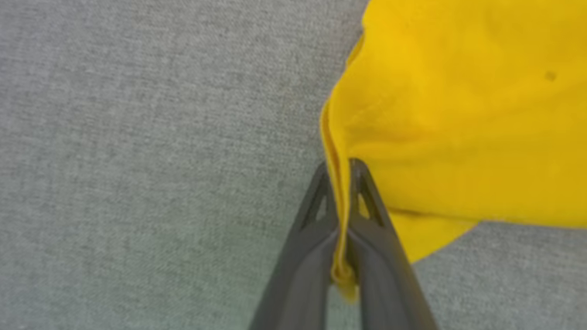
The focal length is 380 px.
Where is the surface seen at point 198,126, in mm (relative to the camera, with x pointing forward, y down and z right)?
(112, -11, -27)

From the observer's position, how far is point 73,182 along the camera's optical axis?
0.384ft

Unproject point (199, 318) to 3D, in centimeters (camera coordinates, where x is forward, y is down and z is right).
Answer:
(11.3, 4.4, -2.7)

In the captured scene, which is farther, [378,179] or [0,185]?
[0,185]

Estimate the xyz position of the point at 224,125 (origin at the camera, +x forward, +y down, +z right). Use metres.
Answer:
(0.111, -0.012, -0.020)

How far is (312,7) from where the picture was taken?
0.110m

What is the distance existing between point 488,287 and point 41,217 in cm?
13.1

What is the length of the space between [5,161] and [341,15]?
11.1cm

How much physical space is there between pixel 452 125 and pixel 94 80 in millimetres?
106

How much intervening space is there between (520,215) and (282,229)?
0.066m

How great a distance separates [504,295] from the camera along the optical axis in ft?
0.326

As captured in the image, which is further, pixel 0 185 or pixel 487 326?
pixel 0 185

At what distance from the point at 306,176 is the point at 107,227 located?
60mm

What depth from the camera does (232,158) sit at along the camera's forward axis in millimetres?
110

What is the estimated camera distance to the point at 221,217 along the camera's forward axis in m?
0.111

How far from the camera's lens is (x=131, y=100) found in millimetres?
116

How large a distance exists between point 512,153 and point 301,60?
0.064 metres

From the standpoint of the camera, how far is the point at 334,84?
0.106 metres

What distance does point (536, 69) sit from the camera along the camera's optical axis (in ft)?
0.322

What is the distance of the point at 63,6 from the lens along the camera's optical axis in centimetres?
12.3
